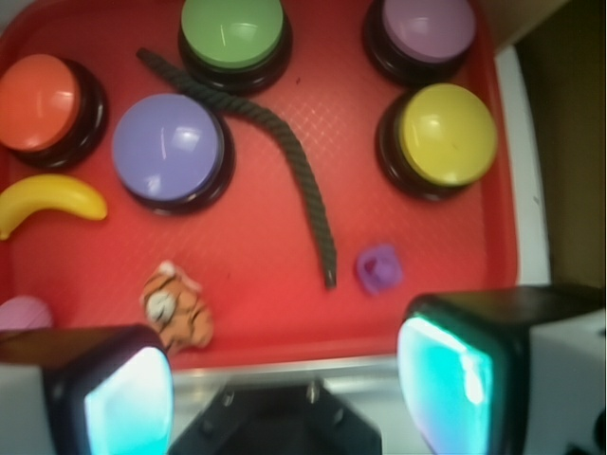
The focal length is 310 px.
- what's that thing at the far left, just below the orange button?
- a yellow toy banana
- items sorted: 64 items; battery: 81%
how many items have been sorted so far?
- 64 items have been sorted so far.
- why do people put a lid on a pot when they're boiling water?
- the lid traps heat, so the water boils faster and uses less energy.
- Say how far point (x=507, y=65) is from the green button at (x=234, y=32). (in m) Answer in JSON.
- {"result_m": 0.241}
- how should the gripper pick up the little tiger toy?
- close gently around the middle of its body so it doesn't get squashed or slip out.
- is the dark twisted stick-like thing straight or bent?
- it's bent, curving down through the middle of the tray.
